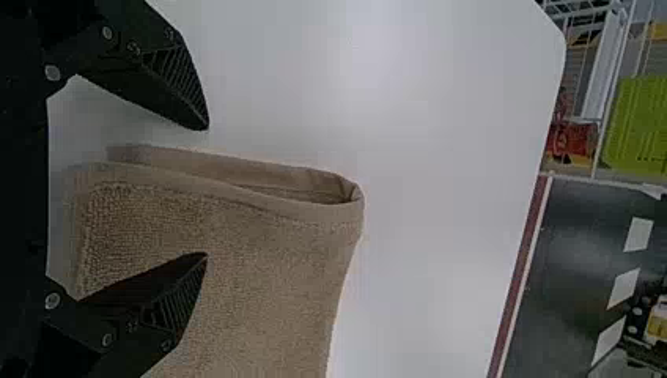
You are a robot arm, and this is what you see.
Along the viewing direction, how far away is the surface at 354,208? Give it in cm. 20.2 cm
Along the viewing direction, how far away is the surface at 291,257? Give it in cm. 22.4 cm
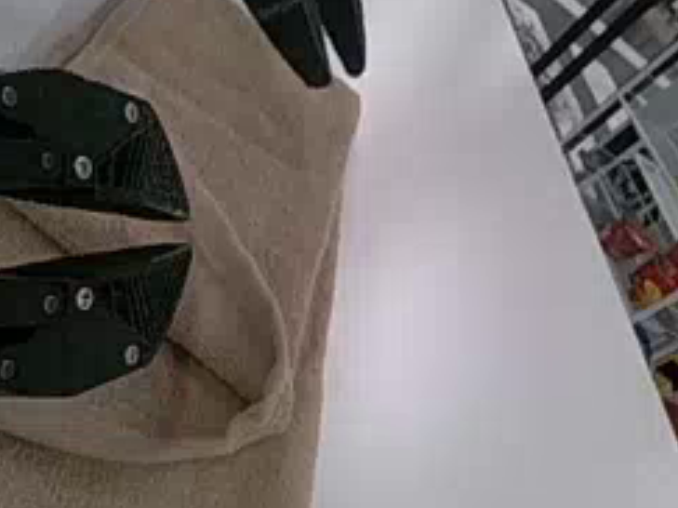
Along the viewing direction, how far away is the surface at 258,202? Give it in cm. 33.2 cm
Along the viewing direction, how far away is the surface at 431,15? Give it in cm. 71.2 cm
